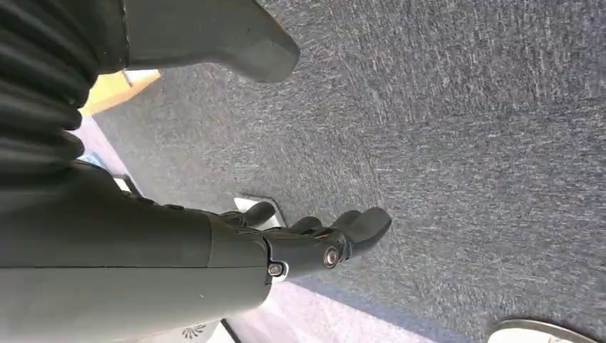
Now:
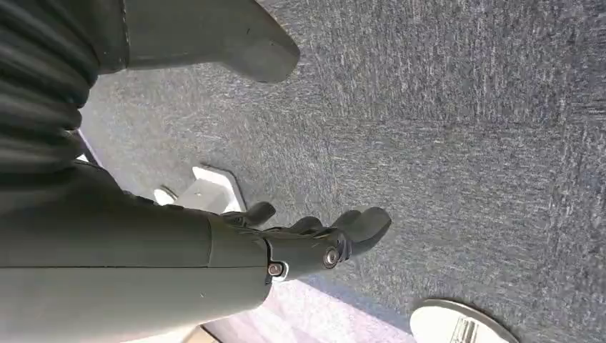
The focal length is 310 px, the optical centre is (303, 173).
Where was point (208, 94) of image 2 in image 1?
[243, 124]
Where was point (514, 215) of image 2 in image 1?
[603, 209]
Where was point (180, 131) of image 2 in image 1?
[219, 164]
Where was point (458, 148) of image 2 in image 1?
[519, 139]
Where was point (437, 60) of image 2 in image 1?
[480, 45]
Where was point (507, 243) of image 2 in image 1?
[600, 244]
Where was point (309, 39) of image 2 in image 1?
[337, 50]
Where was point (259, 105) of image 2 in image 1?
[294, 126]
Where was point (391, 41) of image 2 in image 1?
[425, 36]
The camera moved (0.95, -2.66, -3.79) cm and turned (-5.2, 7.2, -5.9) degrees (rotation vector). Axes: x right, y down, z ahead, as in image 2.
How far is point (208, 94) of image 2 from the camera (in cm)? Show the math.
In image 1: (243, 124)
Lens distortion: small
Without the rotation = (243, 124) rotated by (5.2, -7.2, 5.9) degrees = (207, 84)
Disparity in y = 84 - 94 = -10 px
Pixels from centre = 84 - 173 = -89 px
Depth = (focal length × move down - pixels from centre × move ahead) / disparity = (310 × (-2.66) - (-89) × (-3.79)) / (-10) = (-824.6 - 337.31) / (-10) = -1161.91 / (-10) = 116.2 cm
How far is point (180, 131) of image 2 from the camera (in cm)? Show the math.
In image 1: (219, 164)
Lens distortion: small
Without the rotation = (219, 164) rotated by (5.2, -7.2, 5.9) degrees = (178, 124)
Disparity in y = 124 - 131 = -7 px, too small to triangulate
Depth ≈ 143.1 cm
